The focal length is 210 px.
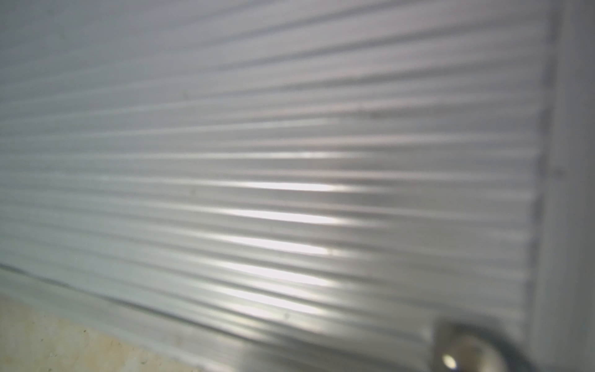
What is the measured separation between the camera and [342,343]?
7.5 centimetres

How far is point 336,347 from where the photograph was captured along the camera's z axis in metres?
0.07

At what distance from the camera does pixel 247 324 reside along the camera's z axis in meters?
0.09
